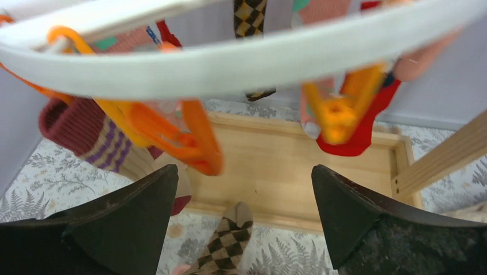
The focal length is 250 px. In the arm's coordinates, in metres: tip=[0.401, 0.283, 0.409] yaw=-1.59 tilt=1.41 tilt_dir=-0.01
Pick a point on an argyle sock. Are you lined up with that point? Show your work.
Argyle sock: at (251, 28)
Spot straight below the gripper: (244, 170)
Error right in the image ≈ 0.004 m
Error up in the image ≈ 0.299 m
Image right, in the arm's axes = (cos(yaw), sin(yaw)) = (cos(-1.59), sin(-1.59)) = (-0.019, -1.000)
Image up, in the arm's axes = (-sin(yaw), cos(yaw)) = (1.000, -0.019)
Move = error right × image right + error up × image up = 0.004 × (-0.019, -1.000) + 0.299 × (1.000, -0.019) = (0.299, -0.010) m
New position = tip + move = (0.401, 0.283) + (0.299, -0.010) = (0.700, 0.273) m
Distance to move = √(0.299² + (-0.010)²) = 0.299 m
Lined up (within 0.02 m)? 0.299 ≥ 0.02, so no
